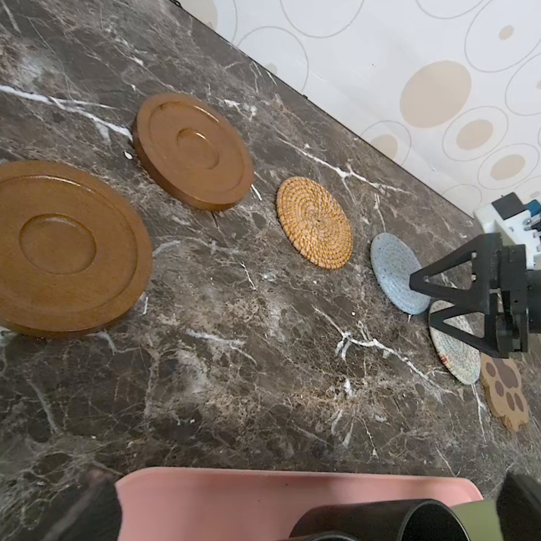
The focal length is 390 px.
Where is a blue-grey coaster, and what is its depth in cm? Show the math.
Position in the image: (395, 263)
Edge pixels: (385, 232), (412, 313)
Span in the image = √((412 − 385)² + (313 − 232)²) = 85 px
Physical span ≈ 10.4 cm
Distance = focal length × physical span ÷ span in the image = 390 × 10.4 ÷ 85 = 47.7 cm
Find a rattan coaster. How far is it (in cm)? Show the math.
Position in the image: (308, 208)
Edge pixels: (286, 179), (342, 265)
Span in the image = √((342 − 286)² + (265 − 179)²) = 103 px
Physical span ≈ 10.6 cm
Distance = focal length × physical span ÷ span in the image = 390 × 10.6 ÷ 103 = 40.1 cm
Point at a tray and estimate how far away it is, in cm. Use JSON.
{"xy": [193, 513], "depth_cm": 23.0}
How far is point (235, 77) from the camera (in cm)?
43.8
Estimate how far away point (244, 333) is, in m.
0.31
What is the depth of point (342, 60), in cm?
52.6
